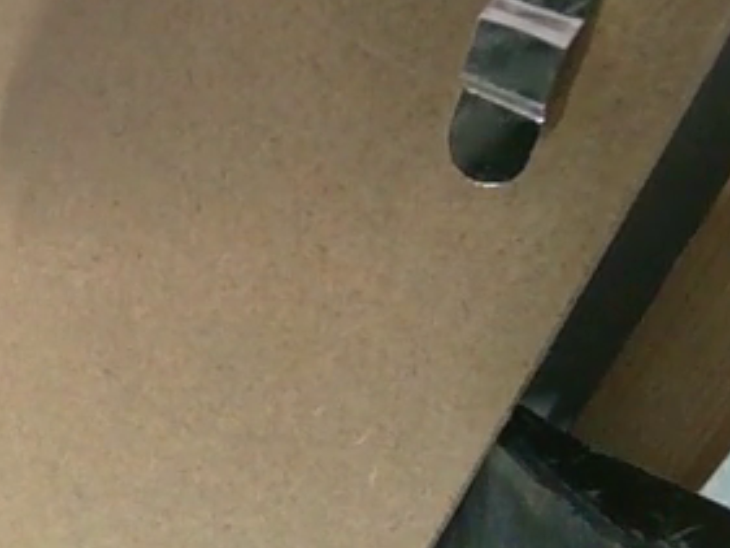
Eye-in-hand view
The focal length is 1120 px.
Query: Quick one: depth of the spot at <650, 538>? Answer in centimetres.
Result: 9.1 cm
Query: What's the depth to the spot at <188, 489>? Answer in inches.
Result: 6.0 in
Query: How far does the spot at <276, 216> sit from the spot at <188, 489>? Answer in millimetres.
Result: 47 mm
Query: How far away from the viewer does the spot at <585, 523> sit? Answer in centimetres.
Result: 9.5 cm
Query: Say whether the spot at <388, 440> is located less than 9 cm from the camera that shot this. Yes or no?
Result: no
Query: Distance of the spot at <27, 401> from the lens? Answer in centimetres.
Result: 17.0 cm
